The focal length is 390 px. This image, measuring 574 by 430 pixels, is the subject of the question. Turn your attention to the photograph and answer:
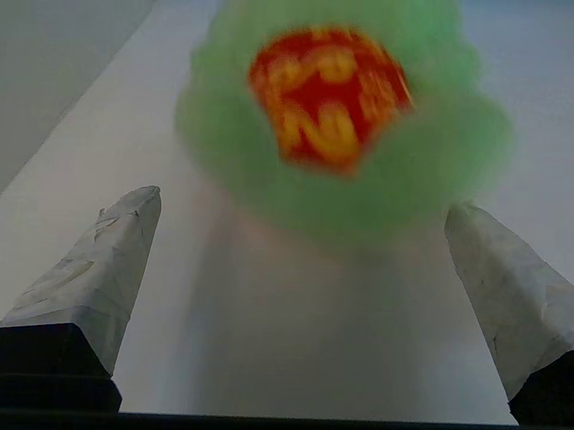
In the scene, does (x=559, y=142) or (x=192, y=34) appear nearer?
(x=559, y=142)

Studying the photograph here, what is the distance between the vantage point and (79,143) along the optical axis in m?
0.22

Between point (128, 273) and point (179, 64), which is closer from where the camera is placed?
point (128, 273)

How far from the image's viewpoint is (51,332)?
0.07 meters

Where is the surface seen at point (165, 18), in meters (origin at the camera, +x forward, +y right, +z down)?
(0.294, -0.093, -0.151)

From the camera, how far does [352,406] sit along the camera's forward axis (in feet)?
0.45

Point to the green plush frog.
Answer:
(339,119)

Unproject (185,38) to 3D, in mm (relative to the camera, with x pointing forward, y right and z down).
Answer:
(281, -75, -129)

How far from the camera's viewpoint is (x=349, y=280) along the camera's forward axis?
6.64 inches

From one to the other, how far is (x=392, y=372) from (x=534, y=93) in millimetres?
176

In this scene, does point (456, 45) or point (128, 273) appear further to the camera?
point (456, 45)

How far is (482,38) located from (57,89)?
26.5cm

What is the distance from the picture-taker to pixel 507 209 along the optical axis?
179mm

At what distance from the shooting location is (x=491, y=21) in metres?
0.27

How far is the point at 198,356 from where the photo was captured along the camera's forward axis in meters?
0.15

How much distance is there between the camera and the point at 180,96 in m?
0.24

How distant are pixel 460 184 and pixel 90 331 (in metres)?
0.17

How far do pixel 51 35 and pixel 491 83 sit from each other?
24.7 centimetres
